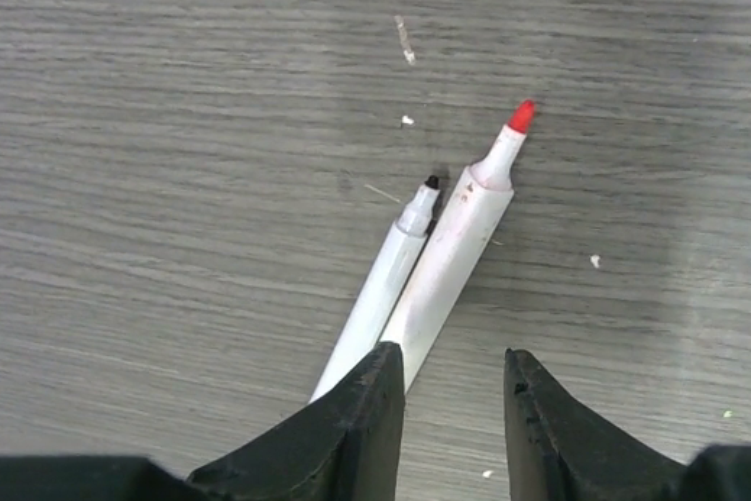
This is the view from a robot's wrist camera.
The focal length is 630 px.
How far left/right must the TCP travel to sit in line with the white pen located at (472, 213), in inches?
0.2 in right

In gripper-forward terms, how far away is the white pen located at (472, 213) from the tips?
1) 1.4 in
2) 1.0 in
2

